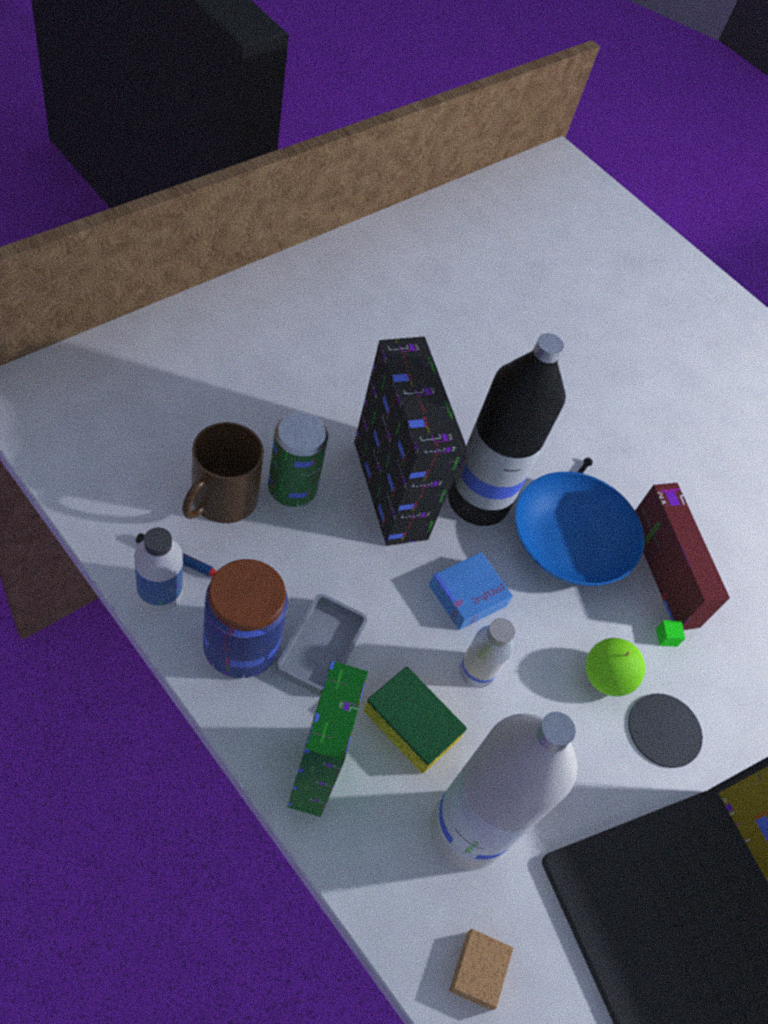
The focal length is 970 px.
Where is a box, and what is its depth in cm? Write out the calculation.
Pixel: (470, 590)
Opposite edges: (444, 607), (495, 573)
Apparent span = √((495 − 444)² + (607 − 573)²) = 61 px
Physical span ≈ 7.9 cm
Depth = focal length × physical span ÷ apparent span = 970 × 7.9 ÷ 61 = 125.6 cm
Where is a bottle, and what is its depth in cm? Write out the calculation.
Pixel: (509, 434)
Opposite edges: (480, 413), (543, 444)
Apparent span = √((543 − 480)² + (444 − 413)²) = 70 px
Physical span ≈ 8.4 cm
Depth = focal length × physical span ÷ apparent span = 970 × 8.4 ÷ 70 = 116.4 cm
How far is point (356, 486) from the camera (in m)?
1.300
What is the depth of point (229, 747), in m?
1.076
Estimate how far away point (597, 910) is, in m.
1.037
